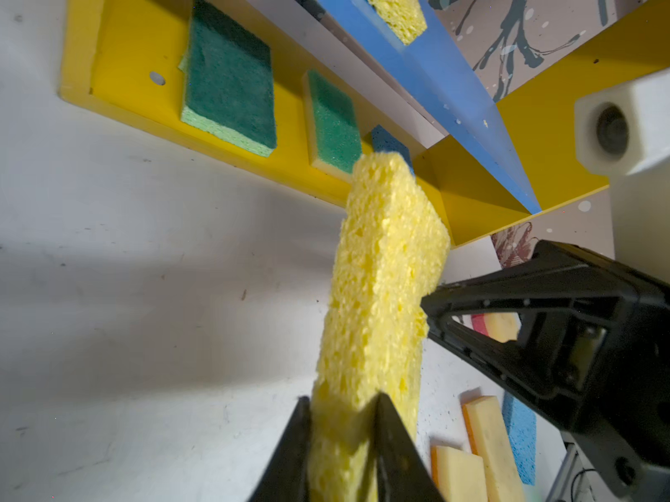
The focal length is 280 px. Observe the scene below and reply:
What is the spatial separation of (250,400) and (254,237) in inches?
4.28

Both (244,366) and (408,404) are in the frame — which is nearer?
(408,404)

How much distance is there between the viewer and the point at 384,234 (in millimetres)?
86

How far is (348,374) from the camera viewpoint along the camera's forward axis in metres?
0.080

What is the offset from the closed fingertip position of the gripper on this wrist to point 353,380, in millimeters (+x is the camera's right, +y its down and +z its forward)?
(3, -15, -17)

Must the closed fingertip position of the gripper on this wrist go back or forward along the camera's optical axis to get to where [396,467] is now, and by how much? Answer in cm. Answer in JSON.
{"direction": "back", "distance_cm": 3.1}

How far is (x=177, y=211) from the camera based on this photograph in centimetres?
19.2

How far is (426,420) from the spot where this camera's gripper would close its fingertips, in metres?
0.253

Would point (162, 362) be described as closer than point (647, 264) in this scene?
No

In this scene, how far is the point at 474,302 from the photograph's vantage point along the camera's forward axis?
5.00 inches

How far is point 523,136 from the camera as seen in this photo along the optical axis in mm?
437

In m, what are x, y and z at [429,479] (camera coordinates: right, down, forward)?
(0.021, 0.047, 0.062)

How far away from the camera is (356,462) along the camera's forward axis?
7.7 centimetres

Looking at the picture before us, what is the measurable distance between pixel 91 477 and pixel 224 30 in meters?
0.287

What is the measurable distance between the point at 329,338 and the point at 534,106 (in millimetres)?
526

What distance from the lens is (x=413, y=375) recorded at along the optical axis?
0.117 m

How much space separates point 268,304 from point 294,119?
0.184 metres

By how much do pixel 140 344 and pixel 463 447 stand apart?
0.349 metres

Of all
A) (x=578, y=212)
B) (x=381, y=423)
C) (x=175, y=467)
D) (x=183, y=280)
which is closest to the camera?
(x=381, y=423)

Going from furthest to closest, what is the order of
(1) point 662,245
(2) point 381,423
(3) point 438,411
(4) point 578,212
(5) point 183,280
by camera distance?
(4) point 578,212, (3) point 438,411, (5) point 183,280, (1) point 662,245, (2) point 381,423

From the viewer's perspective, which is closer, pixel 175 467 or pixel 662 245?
pixel 662 245

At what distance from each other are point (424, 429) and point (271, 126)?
311 millimetres

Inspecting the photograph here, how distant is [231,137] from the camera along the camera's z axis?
8.61 inches

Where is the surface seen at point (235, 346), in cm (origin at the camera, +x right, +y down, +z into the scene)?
(-6.5, 5.9, 18.9)

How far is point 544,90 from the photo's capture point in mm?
424

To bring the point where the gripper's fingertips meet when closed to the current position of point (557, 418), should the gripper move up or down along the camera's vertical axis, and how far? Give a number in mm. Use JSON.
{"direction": "down", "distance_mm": 20}

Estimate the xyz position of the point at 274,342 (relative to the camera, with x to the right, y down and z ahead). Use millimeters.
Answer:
(-44, 63, 209)
